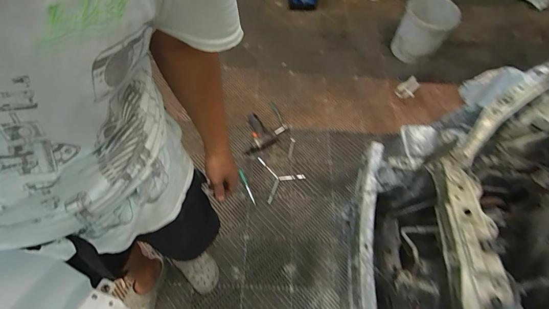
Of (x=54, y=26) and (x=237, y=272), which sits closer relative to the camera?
(x=54, y=26)

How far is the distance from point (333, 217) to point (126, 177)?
1126 mm

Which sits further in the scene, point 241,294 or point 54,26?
point 241,294

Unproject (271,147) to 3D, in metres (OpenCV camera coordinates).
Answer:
(-0.014, -0.038, 1.534)

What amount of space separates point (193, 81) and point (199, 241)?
0.462 metres

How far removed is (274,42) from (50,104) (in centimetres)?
185.0

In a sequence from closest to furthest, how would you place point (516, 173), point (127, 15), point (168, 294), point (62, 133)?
point (127, 15)
point (62, 133)
point (516, 173)
point (168, 294)

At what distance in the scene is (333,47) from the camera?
75.50 inches

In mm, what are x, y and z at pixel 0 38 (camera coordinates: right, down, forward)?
(-164, -69, 180)

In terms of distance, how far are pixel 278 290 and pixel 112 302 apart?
2.587 ft

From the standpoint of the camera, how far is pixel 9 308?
463mm

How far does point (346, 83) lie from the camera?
1808 mm

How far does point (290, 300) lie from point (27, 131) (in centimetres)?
117.5

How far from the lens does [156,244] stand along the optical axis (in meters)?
0.786

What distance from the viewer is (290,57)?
6.195 ft

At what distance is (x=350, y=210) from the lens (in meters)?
1.009

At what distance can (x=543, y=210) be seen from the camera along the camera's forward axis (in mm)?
758

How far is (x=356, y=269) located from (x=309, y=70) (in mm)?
1290

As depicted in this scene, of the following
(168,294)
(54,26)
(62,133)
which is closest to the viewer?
(54,26)

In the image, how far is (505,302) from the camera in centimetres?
61.9

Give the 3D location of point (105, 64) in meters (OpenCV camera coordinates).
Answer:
(-0.135, -0.072, 0.241)

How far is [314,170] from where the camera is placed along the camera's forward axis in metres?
1.504
